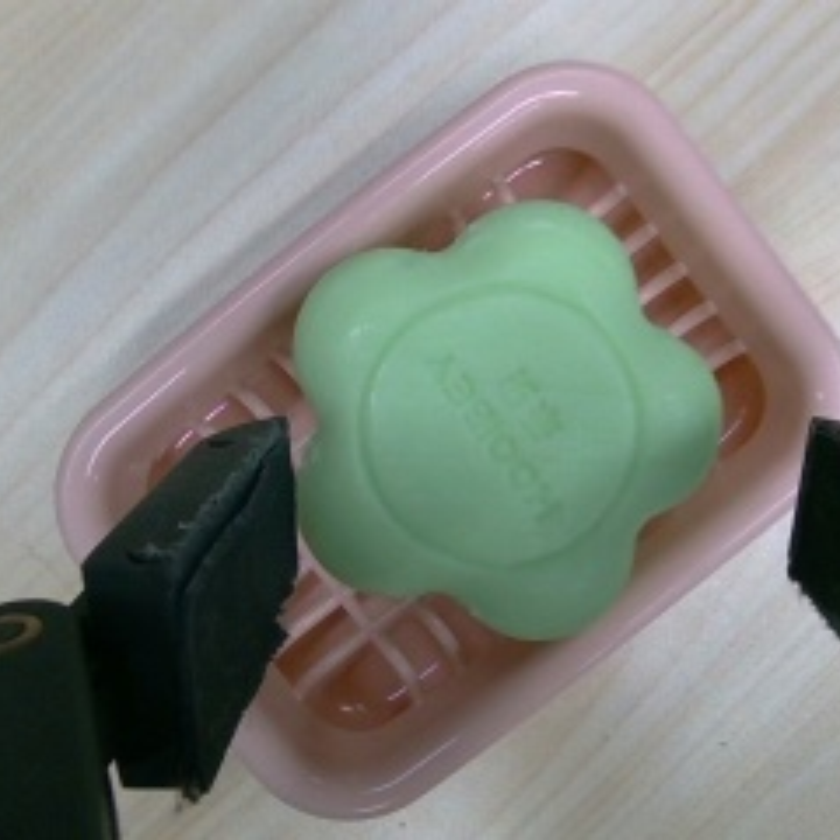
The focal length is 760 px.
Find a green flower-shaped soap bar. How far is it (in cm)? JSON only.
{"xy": [519, 411], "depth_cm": 10.4}
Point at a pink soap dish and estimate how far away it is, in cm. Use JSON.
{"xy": [400, 687], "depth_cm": 14.2}
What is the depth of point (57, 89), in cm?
14.9
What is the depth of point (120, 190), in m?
0.151
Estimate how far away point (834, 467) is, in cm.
8.9
